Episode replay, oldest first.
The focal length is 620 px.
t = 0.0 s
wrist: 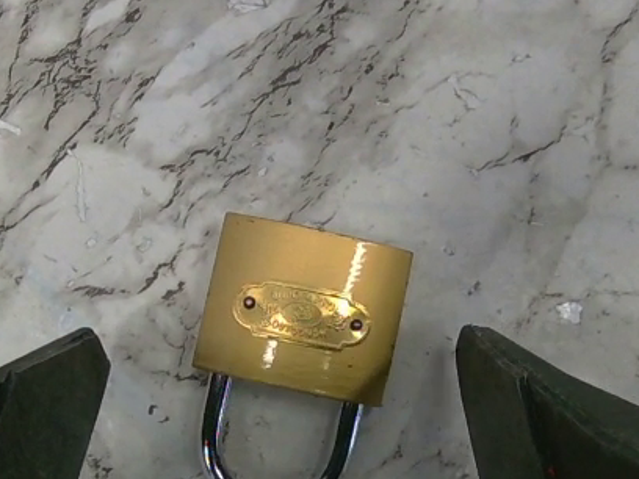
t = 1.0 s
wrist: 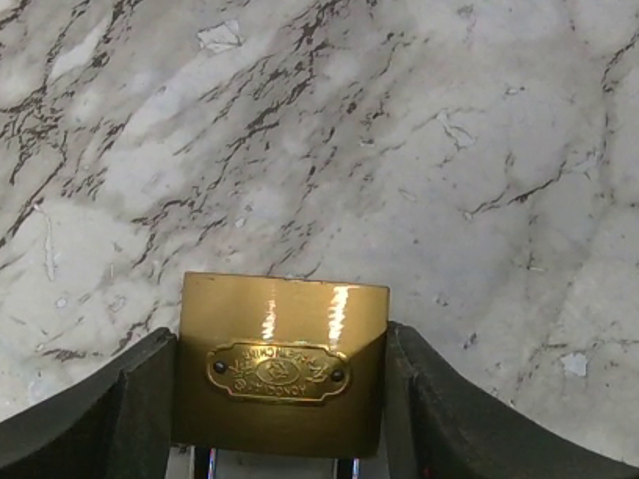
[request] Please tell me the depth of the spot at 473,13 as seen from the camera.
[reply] 165 mm
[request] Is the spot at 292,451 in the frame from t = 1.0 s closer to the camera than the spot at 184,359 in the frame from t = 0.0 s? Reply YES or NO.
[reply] YES
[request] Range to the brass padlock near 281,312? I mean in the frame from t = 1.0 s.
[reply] 135 mm
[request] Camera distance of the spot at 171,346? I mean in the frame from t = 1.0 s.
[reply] 120 mm
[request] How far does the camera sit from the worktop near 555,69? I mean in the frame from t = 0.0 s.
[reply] 174 mm
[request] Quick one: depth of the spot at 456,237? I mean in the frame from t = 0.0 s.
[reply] 167 mm
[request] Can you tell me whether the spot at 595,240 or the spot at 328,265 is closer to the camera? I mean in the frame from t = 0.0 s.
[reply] The spot at 328,265
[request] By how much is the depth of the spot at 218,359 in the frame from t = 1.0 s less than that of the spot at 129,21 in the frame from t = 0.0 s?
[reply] 52 mm
